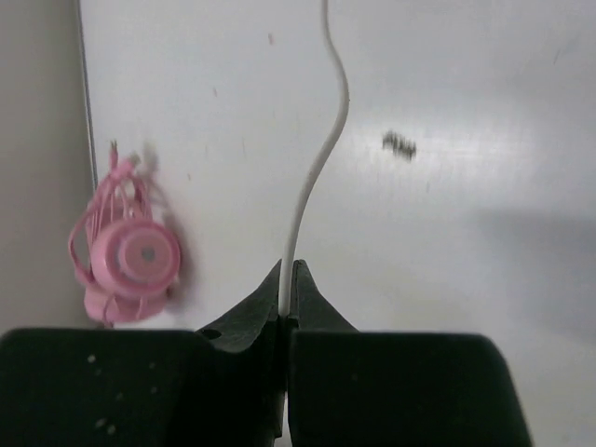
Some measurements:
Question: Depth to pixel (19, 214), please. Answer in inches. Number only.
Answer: 24.3

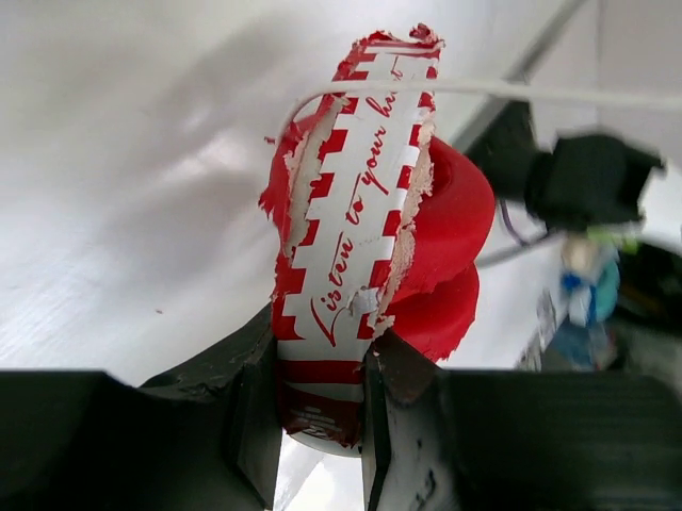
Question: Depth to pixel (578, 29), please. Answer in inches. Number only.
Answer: 20.4

